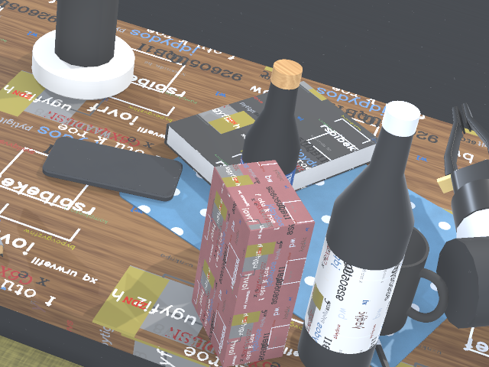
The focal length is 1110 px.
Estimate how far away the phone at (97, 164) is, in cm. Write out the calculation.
True size ~ 15.6 cm
Edge pixels: (49, 154), (177, 182)
Size in pixels = sqrt((177 - 49)**2 + (182 - 154)**2) = 131 px
Depth = focal length * true size / size in pixels = 1110 * 15.6 / 131 = 132.2 cm
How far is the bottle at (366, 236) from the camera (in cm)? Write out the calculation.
True size ~ 7.5 cm
Edge pixels: (327, 227), (407, 247)
Size in pixels = sqrt((407 - 327)**2 + (247 - 227)**2) = 82 px
Depth = focal length * true size / size in pixels = 1110 * 7.5 / 82 = 101.5 cm
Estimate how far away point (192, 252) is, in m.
1.227
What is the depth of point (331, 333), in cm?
106.9
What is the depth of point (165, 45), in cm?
156.9
